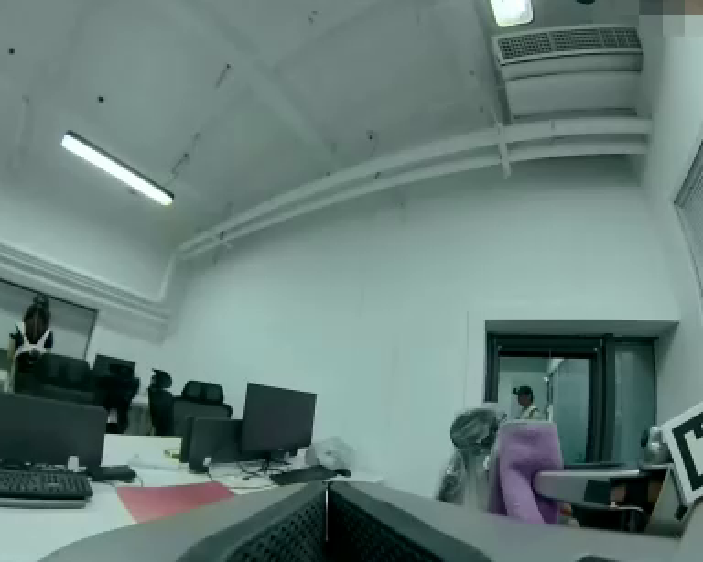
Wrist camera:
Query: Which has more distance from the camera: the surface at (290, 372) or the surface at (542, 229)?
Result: The surface at (290, 372).
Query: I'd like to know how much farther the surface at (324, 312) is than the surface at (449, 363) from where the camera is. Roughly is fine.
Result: About 0.7 m.
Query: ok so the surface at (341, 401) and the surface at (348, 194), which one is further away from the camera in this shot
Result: The surface at (348, 194).
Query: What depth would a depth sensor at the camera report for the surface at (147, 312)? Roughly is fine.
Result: About 3.4 m.
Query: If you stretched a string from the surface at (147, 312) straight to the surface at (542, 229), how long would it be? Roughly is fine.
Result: About 4.5 m.
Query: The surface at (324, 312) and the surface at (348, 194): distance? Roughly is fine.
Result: About 1.0 m.
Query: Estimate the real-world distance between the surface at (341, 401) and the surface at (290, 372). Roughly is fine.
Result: About 0.6 m.
